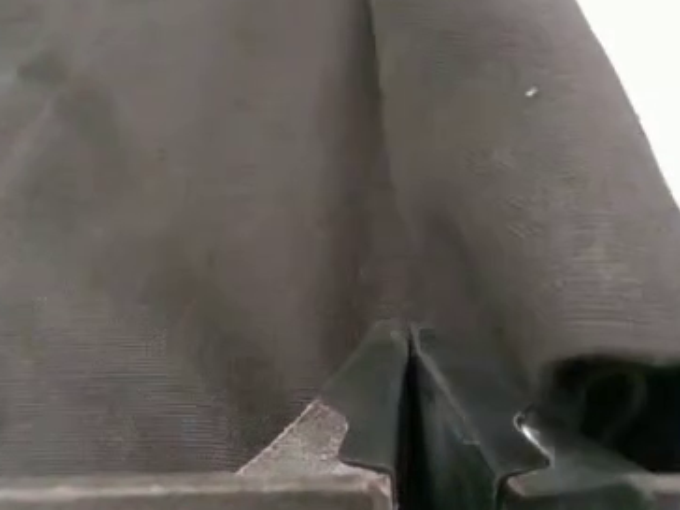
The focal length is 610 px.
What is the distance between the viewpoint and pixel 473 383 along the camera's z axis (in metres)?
0.080

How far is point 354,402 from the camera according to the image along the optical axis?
7.5cm

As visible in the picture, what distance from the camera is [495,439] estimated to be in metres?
0.065

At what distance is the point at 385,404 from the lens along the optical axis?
74 millimetres

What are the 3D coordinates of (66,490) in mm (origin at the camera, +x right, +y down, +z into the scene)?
(-16, 14, 36)

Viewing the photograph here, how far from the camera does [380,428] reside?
0.223ft

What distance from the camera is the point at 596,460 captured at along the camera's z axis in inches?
2.38

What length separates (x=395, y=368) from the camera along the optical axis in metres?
0.086

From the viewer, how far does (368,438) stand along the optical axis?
0.216ft

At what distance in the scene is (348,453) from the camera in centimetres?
6.3

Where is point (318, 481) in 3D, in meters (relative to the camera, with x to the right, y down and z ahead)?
(-0.001, 0.014, 0.036)
